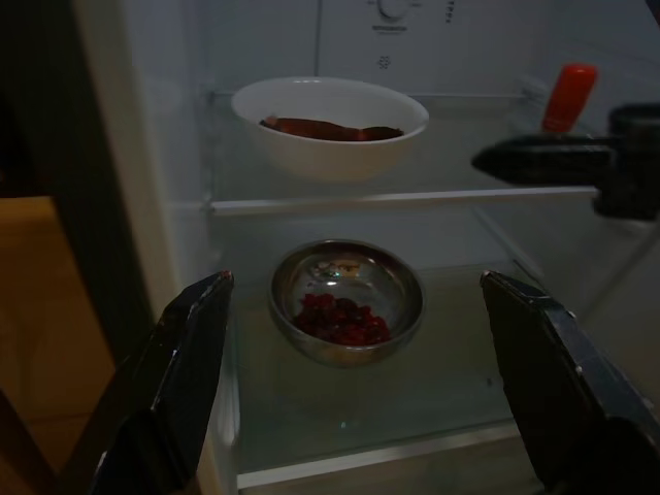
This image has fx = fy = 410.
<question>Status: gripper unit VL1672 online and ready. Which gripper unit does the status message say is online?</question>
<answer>The status message says unit VL1672 is online.</answer>
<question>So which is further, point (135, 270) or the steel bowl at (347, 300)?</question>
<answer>the steel bowl at (347, 300)</answer>
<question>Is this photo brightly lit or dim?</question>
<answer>Quite dim.</answer>
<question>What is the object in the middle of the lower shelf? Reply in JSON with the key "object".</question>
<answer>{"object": "metal bowl"}</answer>
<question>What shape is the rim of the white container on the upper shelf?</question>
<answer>Round.</answer>
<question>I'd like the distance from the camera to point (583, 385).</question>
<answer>0.067 m</answer>
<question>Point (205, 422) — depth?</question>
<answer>0.083 m</answer>
